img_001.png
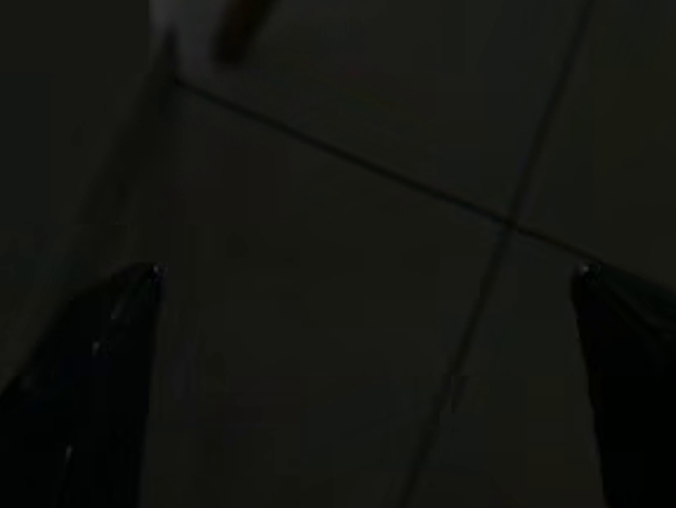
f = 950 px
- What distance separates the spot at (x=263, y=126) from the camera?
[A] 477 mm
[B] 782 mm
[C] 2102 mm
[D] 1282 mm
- B
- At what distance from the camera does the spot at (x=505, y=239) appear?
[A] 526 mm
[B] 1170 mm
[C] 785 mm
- C
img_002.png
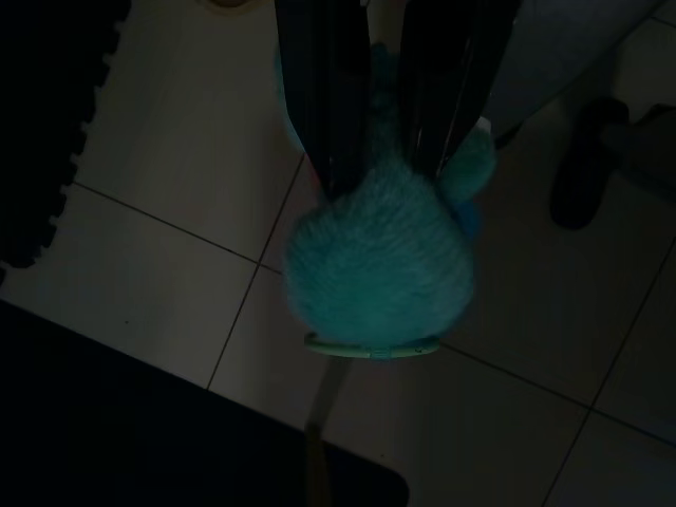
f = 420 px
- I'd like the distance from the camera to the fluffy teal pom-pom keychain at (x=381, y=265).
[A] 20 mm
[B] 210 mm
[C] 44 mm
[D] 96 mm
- D
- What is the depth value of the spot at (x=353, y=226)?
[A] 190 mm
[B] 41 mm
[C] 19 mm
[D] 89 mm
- D
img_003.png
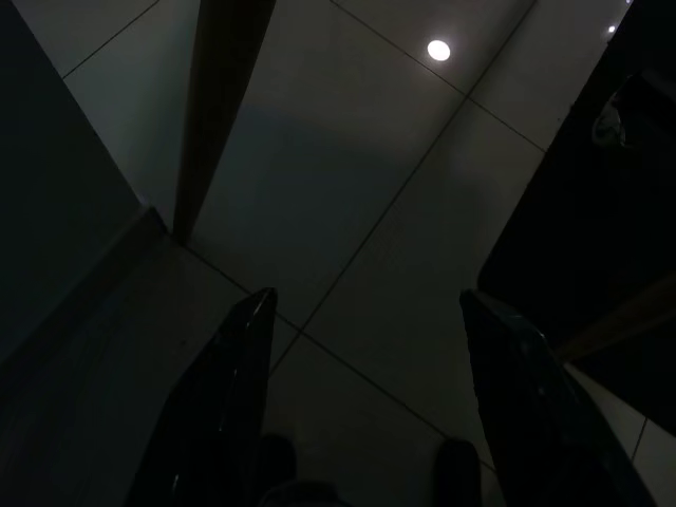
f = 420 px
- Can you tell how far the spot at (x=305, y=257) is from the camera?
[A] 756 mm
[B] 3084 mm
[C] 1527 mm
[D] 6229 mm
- A
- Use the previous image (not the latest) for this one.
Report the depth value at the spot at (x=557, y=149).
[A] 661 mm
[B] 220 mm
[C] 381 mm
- A
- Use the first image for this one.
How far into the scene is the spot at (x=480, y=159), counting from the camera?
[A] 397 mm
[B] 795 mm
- B
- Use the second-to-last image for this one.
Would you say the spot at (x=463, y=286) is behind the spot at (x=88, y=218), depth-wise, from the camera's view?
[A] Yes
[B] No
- B
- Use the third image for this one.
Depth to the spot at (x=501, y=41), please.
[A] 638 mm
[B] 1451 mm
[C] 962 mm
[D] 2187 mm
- C
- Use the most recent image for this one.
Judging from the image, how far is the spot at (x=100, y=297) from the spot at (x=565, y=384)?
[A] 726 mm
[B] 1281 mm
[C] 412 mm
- A
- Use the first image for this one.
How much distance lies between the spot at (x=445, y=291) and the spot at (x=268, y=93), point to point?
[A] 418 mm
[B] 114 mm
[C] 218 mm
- C
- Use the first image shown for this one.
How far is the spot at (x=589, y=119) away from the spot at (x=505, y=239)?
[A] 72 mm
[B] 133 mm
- B
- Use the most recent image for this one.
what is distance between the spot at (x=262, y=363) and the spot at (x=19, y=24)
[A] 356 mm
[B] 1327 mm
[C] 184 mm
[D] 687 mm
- A
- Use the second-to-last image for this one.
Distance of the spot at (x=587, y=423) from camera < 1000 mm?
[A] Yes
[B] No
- A
